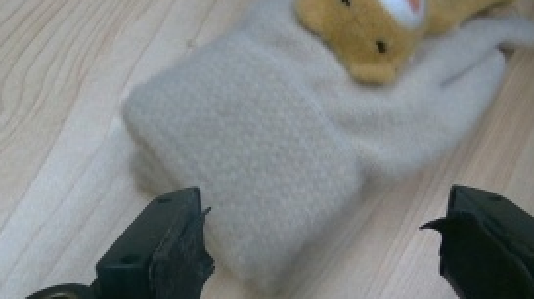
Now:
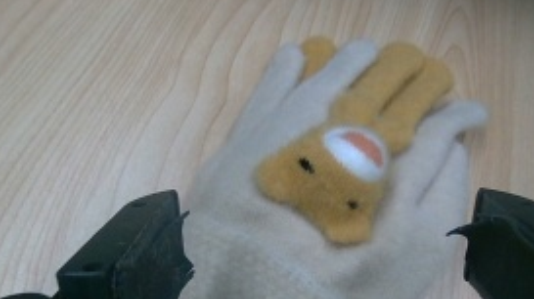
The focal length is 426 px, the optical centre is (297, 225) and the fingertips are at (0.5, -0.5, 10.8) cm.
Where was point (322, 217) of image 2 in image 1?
[350, 55]
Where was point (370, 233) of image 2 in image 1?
[392, 81]
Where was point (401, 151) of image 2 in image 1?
[443, 31]
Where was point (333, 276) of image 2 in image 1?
[342, 116]
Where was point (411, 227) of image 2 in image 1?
[429, 99]
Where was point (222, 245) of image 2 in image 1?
[250, 60]
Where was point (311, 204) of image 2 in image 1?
[342, 38]
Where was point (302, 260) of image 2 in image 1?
[318, 92]
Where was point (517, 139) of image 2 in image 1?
out of view
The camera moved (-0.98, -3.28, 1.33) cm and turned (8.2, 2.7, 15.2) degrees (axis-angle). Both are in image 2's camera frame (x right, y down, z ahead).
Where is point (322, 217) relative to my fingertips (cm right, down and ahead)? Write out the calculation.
Same point in image 1: (350, 55)
Lens distortion: small
Corrected for the turn = (350, 55) rotated by (-8.2, -2.7, -15.2) degrees = (292, 117)
Shift in y = 117 - 217 = -100 px
Pixels from centre = 117 - 225 = -108 px
Depth = (focal length * move down - pixels from centre * move ahead) / shift = (426 * (-3.28) - (-108) * 1.33) / (-100) = (-1397.28 - (-143.64)) / (-100) = -1253.64 / (-100) = 12.5 cm
Right of the camera = (x - centre x) * depth / focal length = (322 - 297) * 12.5 / 426 = 0.7 cm
Down from the camera = (y - centre y) * depth / focal length = (217 - 225) * 12.5 / 426 = -0.2 cm
From the fingertips = (right, down, depth) - fingertips = (0.7, -0.2, 12.5) - (0.5, -0.5, 10.8) = (0.2, 0.3, 1.7) cm
Between the fingers? no
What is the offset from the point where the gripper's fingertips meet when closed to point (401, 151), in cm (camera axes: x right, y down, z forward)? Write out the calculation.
Same point in image 1: (443, 31)
Lens distortion: small
Corrected for the turn = (443, 31) rotated by (-8.2, -2.7, -15.2) degrees = (369, 76)
Shift in y = 76 - 151 = -75 px
Pixels from centre = 76 - 225 = -149 px
Depth = (focal length * move down - pixels from centre * move ahead) / shift = (426 * (-3.28) - (-149) * 1.33) / (-75) = (-1397.28 - (-198.17)) / (-75) = -1199.11 / (-75) = 16.0 cm
Right of the camera = (x - centre x) * depth / focal length = (401 - 297) * 16.0 / 426 = 3.9 cm
Down from the camera = (y - centre y) * depth / focal length = (151 - 225) * 16.0 / 426 = -2.8 cm
From the fingertips = (right, down, depth) - fingertips = (3.9, -2.8, 16.0) - (0.5, -0.5, 10.8) = (3.4, -2.3, 5.2) cm
Between the fingers? no
